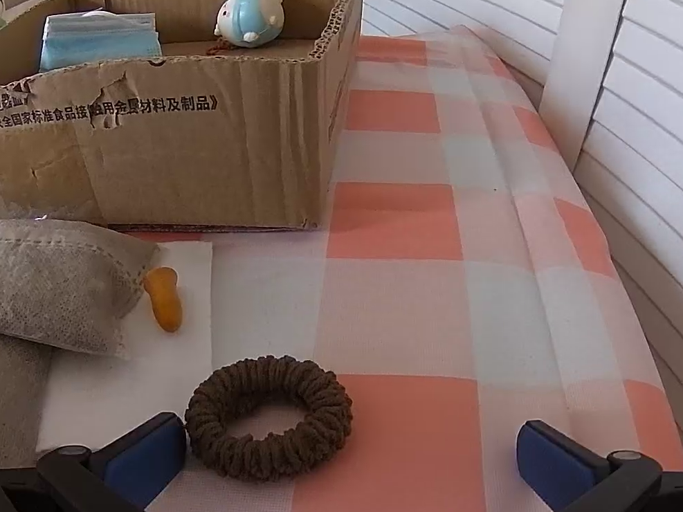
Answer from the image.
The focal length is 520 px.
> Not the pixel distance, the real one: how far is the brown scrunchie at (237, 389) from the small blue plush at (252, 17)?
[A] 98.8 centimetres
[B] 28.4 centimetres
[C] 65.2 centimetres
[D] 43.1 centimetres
B
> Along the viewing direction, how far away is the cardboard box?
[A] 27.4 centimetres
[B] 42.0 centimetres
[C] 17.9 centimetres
C
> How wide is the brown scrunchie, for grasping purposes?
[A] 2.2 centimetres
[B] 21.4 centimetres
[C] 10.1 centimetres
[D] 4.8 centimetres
D
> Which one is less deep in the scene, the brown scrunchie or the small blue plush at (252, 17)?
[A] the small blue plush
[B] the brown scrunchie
B
